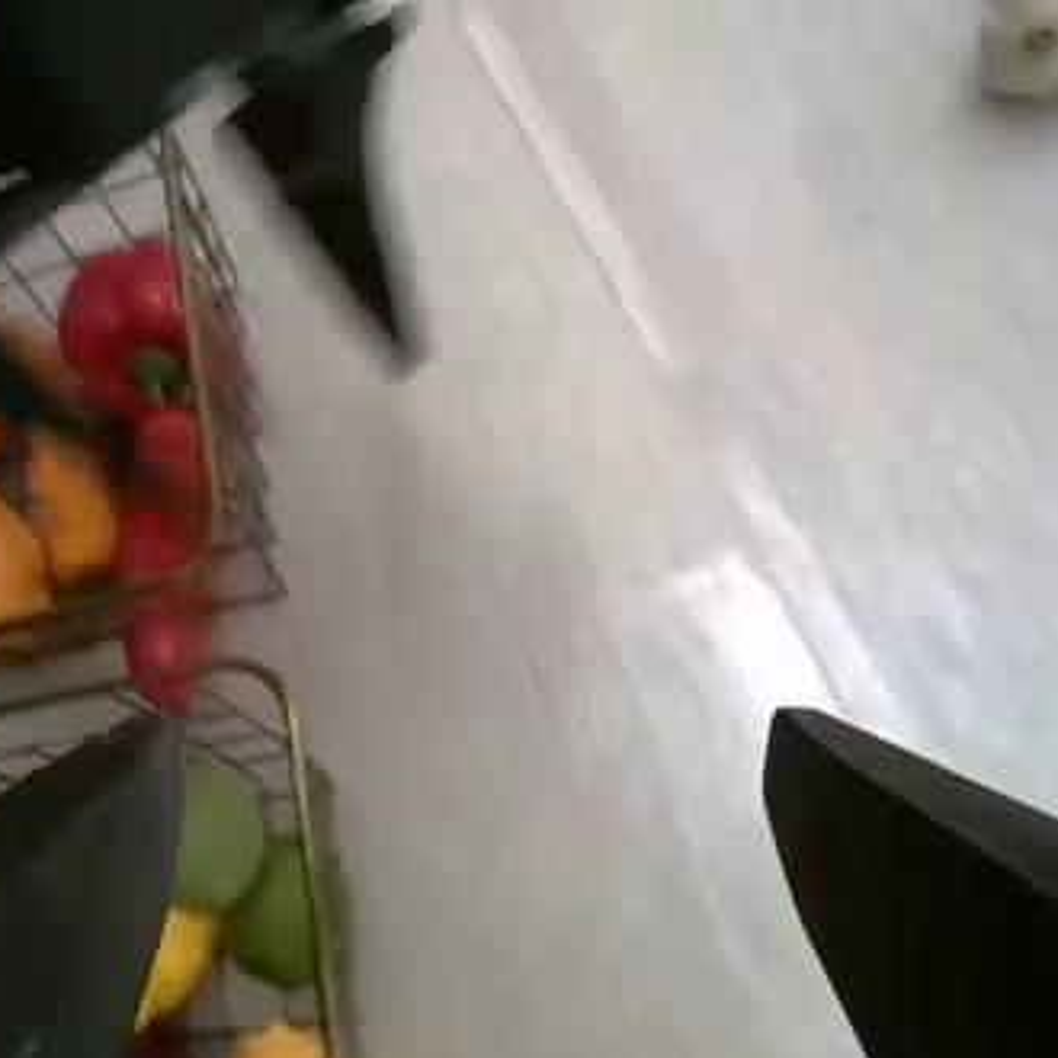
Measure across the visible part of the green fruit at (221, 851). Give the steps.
Physical size ≈ 4.8 cm
Opposite edges: (216, 912), (228, 768)
Size in the image = √((228 − 216)² + (912 − 768)²) = 144 px
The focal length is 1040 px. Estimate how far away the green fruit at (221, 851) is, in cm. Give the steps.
Depth = focal length × physical size / size in the image = 1040 × 4.8 / 144 = 34.7 cm
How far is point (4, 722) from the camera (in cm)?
46.7
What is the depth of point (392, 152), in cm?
50.0
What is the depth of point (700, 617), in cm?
40.1
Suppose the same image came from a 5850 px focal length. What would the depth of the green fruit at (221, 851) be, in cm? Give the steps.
Depth = focal length × physical size / size in the image = 5850 × 4.8 / 144 = 195.0 cm
